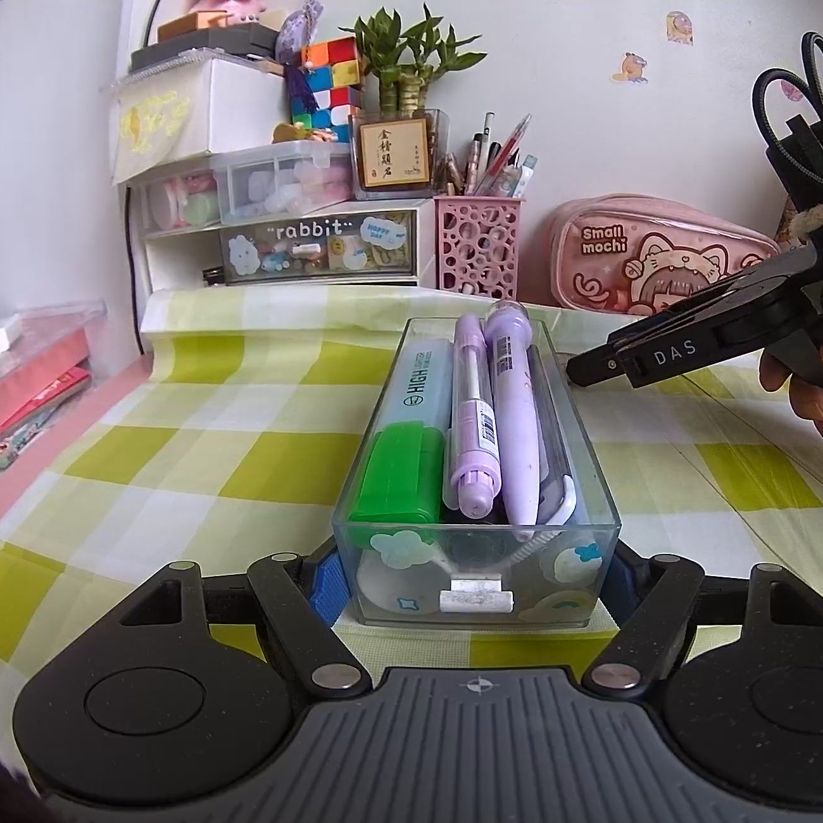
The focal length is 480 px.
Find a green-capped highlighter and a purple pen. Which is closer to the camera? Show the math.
Green-capped highlighter: pixel (404, 473), depth ≈ 12.3 cm
Purple pen: pixel (509, 332), depth ≈ 18.7 cm
Depths: 12.3 < 18.7
Closer: green-capped highlighter
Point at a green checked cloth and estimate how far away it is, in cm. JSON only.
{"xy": [221, 464], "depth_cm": 20.1}
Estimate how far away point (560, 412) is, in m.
0.16
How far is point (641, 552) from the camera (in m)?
0.16
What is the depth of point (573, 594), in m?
0.12
